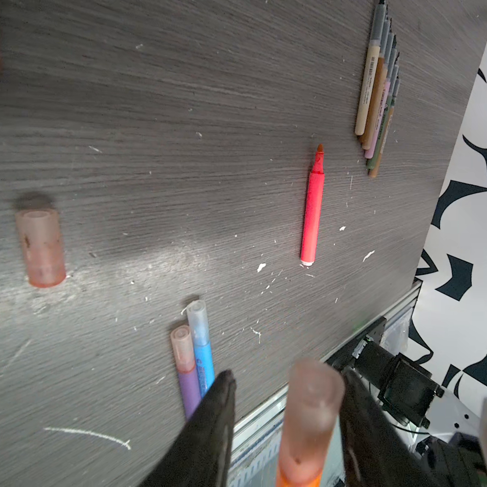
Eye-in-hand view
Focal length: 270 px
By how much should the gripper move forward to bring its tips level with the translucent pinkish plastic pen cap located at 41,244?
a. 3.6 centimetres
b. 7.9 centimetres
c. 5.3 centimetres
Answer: c.
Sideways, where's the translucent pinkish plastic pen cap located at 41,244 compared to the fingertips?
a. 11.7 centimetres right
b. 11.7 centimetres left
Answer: b.
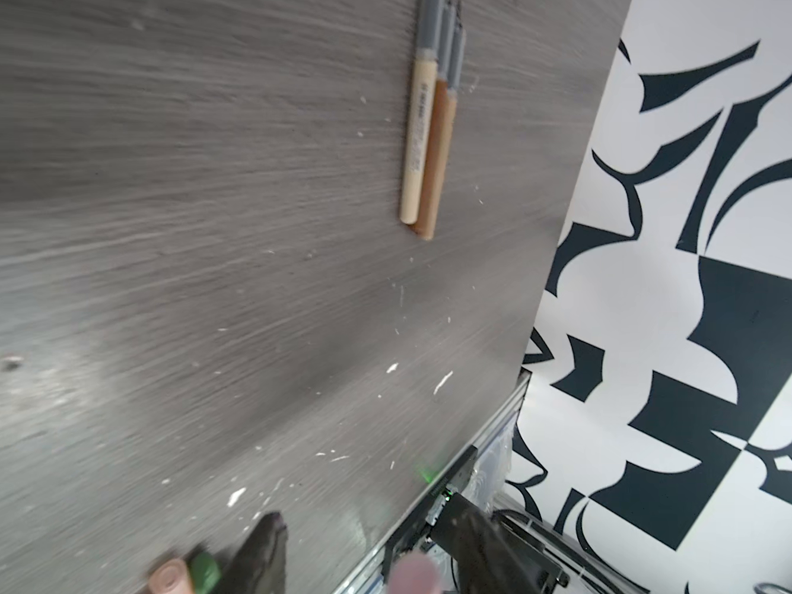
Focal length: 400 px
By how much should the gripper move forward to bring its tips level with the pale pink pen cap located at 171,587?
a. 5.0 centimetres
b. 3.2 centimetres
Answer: a.
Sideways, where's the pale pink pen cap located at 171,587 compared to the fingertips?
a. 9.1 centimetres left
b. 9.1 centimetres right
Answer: a.
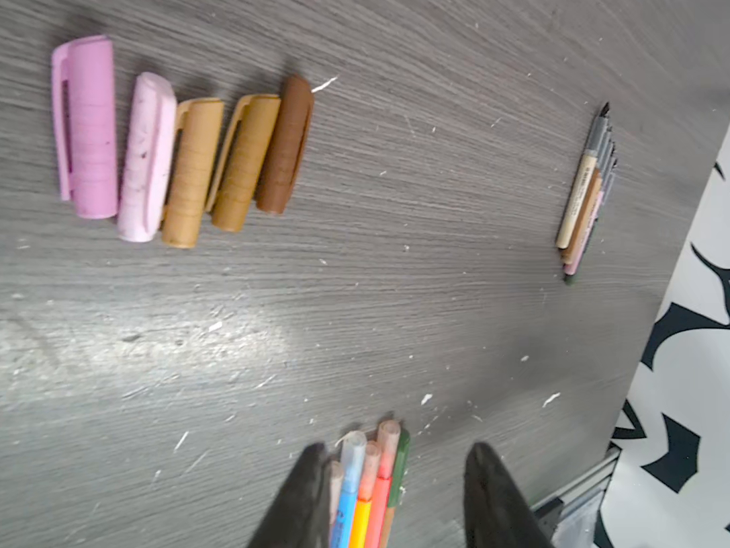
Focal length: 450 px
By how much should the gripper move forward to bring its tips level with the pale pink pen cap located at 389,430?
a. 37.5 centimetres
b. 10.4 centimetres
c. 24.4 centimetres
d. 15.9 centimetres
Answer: d.
